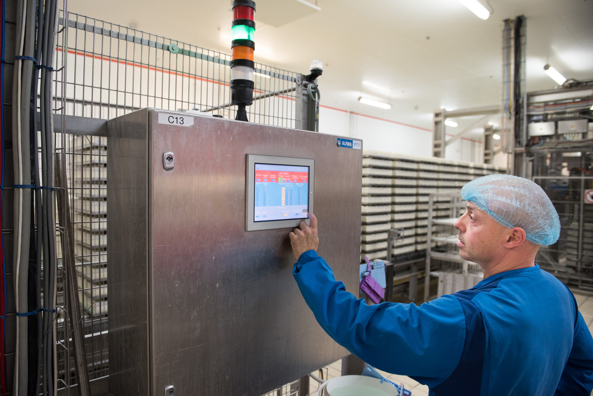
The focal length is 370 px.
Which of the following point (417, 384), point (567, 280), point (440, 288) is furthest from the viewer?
point (567, 280)

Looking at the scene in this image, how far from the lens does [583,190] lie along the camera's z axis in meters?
5.68

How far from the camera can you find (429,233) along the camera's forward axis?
5.31 m

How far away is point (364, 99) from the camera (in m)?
10.6

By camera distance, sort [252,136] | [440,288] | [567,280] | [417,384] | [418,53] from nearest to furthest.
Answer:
[252,136] → [417,384] → [440,288] → [567,280] → [418,53]

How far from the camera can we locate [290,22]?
17.2 feet

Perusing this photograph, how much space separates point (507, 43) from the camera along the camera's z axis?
5.98 m

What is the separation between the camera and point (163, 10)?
5324 mm

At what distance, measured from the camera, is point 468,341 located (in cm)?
105

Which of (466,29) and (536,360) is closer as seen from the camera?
(536,360)

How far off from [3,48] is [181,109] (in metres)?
0.60

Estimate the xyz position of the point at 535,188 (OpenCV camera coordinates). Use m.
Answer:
(0.79, -0.03, 1.22)

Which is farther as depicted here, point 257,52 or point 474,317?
point 257,52

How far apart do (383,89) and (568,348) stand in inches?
383

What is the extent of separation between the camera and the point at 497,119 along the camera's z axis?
1431 cm

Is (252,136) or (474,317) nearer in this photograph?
(474,317)

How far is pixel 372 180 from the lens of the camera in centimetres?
483

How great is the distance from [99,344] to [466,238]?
1.61 meters

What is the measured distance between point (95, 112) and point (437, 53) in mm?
6595

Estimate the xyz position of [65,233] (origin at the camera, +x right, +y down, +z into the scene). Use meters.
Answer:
(-0.80, 0.12, 1.28)

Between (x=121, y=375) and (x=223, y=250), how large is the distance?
2.00 feet

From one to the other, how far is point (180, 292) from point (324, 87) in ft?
30.4

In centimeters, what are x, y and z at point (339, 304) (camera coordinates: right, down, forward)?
(14, 35, 121)
